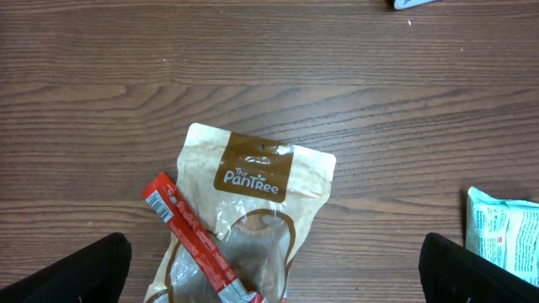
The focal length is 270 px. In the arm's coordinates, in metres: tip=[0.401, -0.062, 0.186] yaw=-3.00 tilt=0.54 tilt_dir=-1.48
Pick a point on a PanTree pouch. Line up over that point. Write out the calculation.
PanTree pouch: pixel (253, 183)
Going straight down, the gripper lands at: (264, 203)
Offset right in the image ≈ -0.010 m
Offset up in the image ≈ 0.018 m
Image right, in the arm's axes = (cos(yaw), sin(yaw)) = (cos(-3.00), sin(-3.00)) = (-0.990, -0.141)
Image up, in the arm's axes = (-sin(yaw), cos(yaw)) = (0.141, -0.990)
Move = offset right × image right + offset up × image up = -0.010 × (-0.990, -0.141) + 0.018 × (0.141, -0.990) = (0.012, -0.016) m
Goal = tip + move = (0.401, -0.062) + (0.012, -0.016) = (0.413, -0.078) m
Length of the move = √(0.012² + (-0.016)²) = 0.02000 m
Lined up to begin with (within 0.02 m)? 0.02000 ≥ 0.02, so no
